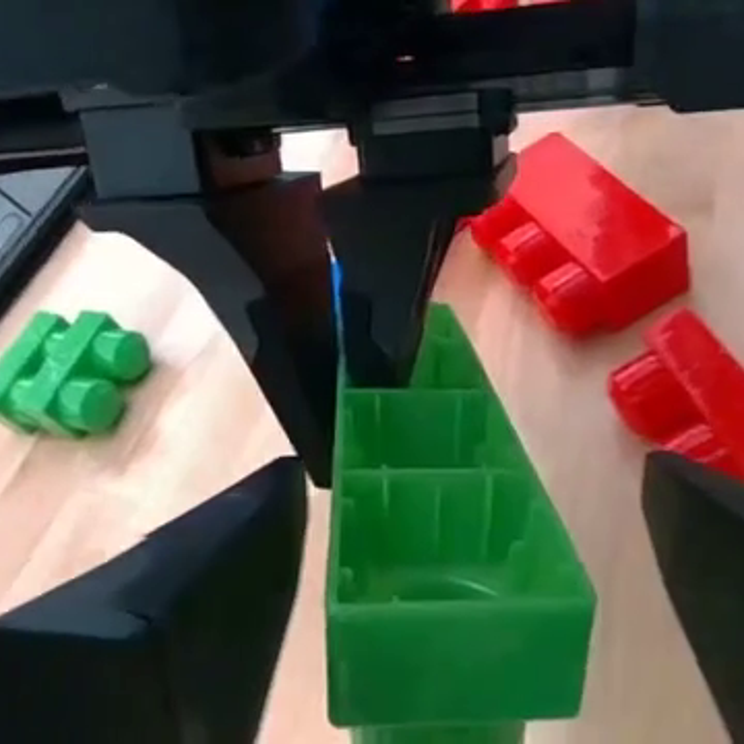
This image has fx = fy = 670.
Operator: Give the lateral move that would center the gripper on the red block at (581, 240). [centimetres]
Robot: Right 5.7 cm.
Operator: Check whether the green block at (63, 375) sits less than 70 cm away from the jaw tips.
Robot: Yep.
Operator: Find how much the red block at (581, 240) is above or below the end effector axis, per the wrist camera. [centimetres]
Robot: Up 1.6 cm.
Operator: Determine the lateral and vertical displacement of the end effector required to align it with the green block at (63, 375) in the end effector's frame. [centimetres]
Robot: Left 18.9 cm / down 6.0 cm.
